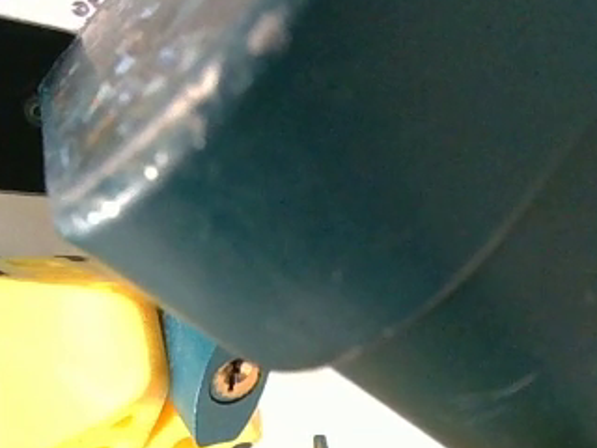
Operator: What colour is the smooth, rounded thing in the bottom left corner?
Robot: Bright yellow
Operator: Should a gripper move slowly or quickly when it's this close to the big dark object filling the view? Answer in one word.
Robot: Slowly
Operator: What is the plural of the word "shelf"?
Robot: The plural of "shelf" is "shelves".
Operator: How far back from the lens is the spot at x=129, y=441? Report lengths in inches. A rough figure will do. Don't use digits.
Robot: Five inches.
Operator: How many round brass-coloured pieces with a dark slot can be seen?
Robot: There is one round brass-coloured piece with a dark slot.
